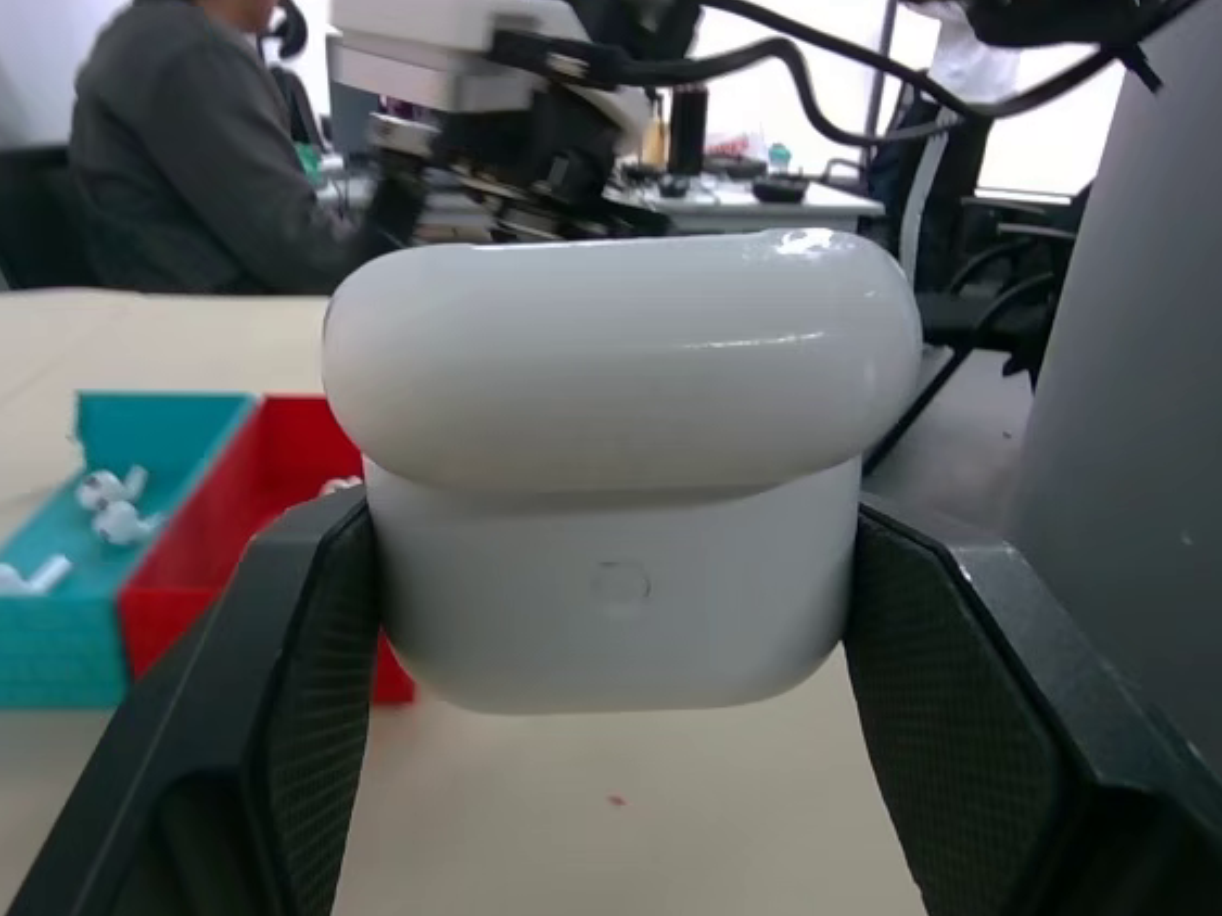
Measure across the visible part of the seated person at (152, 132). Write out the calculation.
Real span: about 25.8 cm
Opposite edges: (70, 153), (281, 101)
Span in pixels = sqrt((281 - 70)^2 + (153 - 101)^2) = 217 px
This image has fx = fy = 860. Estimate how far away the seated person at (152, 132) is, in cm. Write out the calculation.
Distance = focal length * real span / span in pixels = 860 * 25.8 / 217 = 102.2 cm
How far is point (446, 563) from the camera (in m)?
0.085
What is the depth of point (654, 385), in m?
0.072
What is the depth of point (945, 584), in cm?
7.3
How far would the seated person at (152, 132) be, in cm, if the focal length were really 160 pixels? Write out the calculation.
Distance = focal length * real span / span in pixels = 160 * 25.8 / 217 = 19.0 cm
